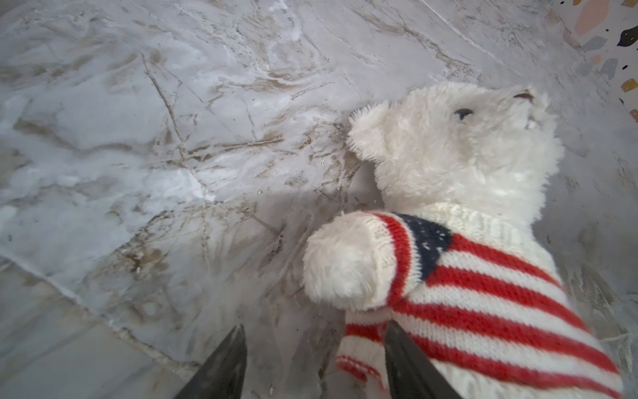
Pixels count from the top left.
- Of two statements, 'the striped sweater seen at 470,288 is left of the centre' and 'the striped sweater seen at 470,288 is right of the centre', which is true, the first or the second?
[A] the second
[B] the first
- A
- If the teddy bear seen at 439,263 were slid right in the camera's view with the gripper held still, would the two get closer?
[A] no
[B] yes
- A
- To keep the teddy bear seen at 439,263 in the shot while discarding one half, left or right, which half goes?
[A] left
[B] right
- A
- If the photo is cropped starting at the upper edge, would the teddy bear seen at 439,263 be removed before the black bead eye seen at 464,111?
[A] yes
[B] no
- B
- Which direction of camera yaw, left or right, would take the black bead eye seen at 464,111 farther from the middle of the image?
[A] right
[B] left
- B
